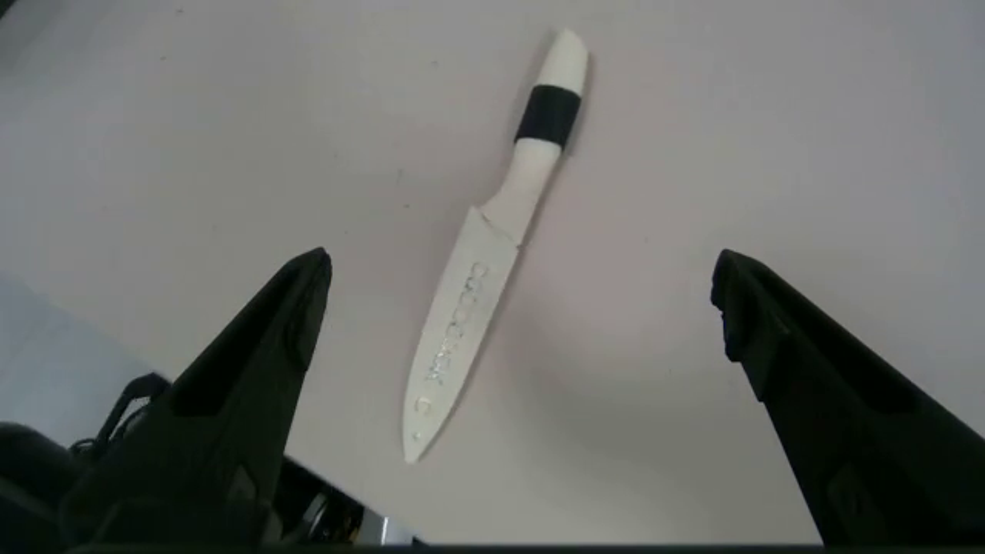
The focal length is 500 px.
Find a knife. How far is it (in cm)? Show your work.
Pixel: (497, 222)
Edge pixels: (403, 446), (576, 37)
Apparent size = √((576 - 403)² + (446 - 37)²) = 444 px
Physical size ≈ 19.8 cm
Distance = focal length × physical size / apparent size = 500 × 19.8 / 444 = 22.3 cm
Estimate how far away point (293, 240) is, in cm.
23.2
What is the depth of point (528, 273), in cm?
22.3
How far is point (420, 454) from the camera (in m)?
0.224
